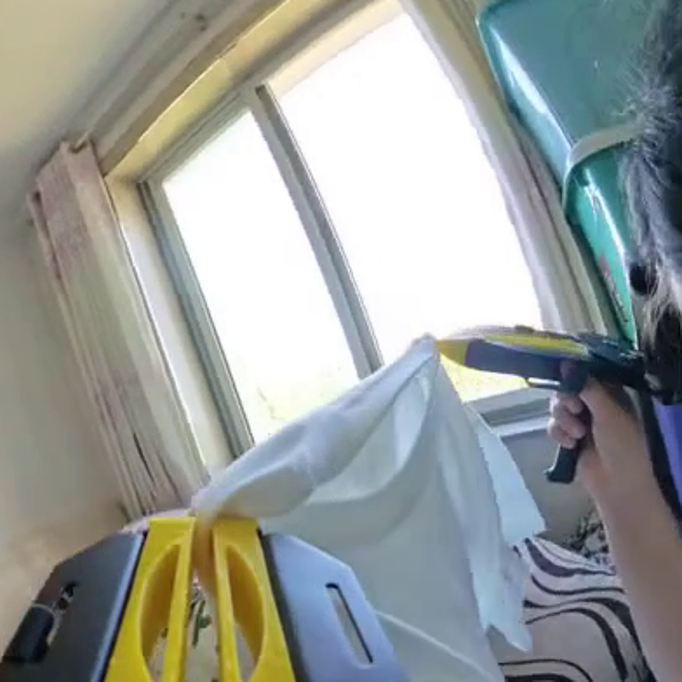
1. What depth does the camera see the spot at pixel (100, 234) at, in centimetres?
207 cm
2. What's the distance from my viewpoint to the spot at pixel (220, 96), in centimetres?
205 cm
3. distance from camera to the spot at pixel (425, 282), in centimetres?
171 cm
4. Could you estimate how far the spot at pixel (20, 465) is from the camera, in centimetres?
202 cm
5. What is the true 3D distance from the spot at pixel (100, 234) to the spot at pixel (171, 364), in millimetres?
696 mm
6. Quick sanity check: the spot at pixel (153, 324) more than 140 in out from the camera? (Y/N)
N
